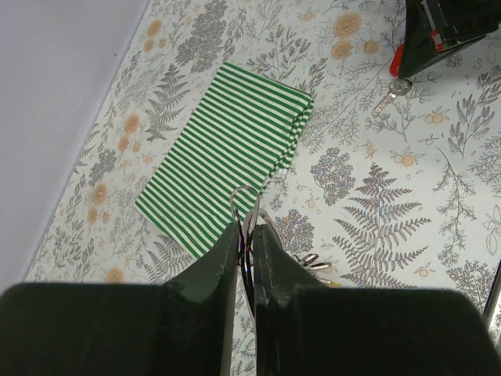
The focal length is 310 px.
Looking at the picture, would you say the green-and-white striped cloth @ column 243, row 131 is left or right of the red tag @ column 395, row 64? left
When the green-and-white striped cloth @ column 243, row 131 is moved to the red tag, is the motion up or down in the image? up
